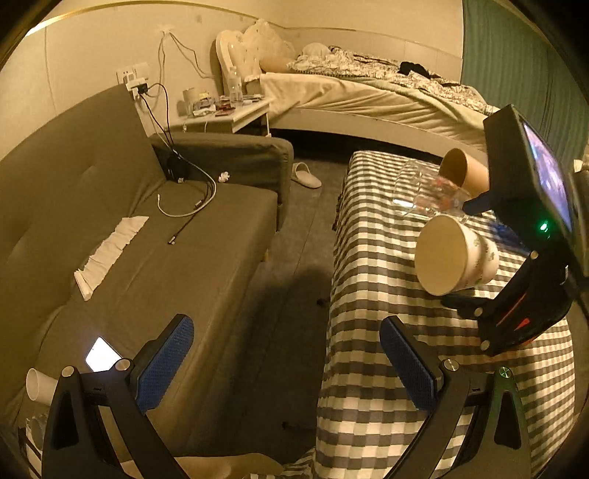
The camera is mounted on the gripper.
is the surface at 198,375 further away than 0.3 metres from cam
True or false?
Answer: True
which is deeper the surface at 309,281 or the surface at 300,381
Answer: The surface at 309,281
The surface at 218,407 is less than 0.8 metres from camera, true? True or false?
Answer: True
distance from camera to the surface at 173,98 (metres)? No need to be exact.
Answer: 0.82 metres
Is it the case that the surface at 266,121 is closer to the camera than the surface at 92,279? True or false?
Answer: False
